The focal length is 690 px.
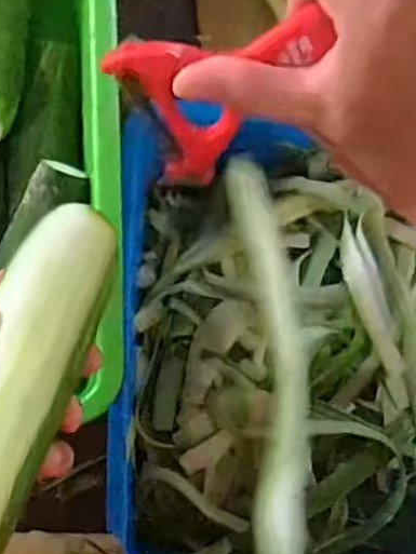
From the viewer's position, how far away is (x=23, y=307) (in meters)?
0.274

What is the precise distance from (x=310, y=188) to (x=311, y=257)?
2.09 inches

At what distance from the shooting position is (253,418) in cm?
41.9

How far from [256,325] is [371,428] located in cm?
9.5

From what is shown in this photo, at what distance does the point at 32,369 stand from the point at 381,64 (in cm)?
17.1

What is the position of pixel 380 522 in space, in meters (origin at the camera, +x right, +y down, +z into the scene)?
(0.109, 0.153, 0.418)

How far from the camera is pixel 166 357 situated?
1.472 feet

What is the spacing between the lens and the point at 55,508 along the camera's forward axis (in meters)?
0.468

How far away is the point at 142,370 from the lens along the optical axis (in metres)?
0.435

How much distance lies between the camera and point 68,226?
0.976 ft

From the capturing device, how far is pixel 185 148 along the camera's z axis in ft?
1.117

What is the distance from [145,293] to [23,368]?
19.8cm

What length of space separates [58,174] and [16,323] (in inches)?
6.65

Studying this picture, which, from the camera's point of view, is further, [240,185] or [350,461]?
[350,461]

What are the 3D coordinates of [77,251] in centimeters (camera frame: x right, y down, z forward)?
(-5.4, -0.9, 29.2)

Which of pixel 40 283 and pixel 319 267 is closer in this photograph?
pixel 40 283

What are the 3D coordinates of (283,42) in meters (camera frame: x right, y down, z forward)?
(0.031, -0.093, 0.309)

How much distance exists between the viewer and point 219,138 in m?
0.336

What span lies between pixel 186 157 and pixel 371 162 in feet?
0.295

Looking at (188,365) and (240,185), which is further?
(188,365)

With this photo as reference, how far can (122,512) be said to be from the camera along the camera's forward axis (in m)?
0.385
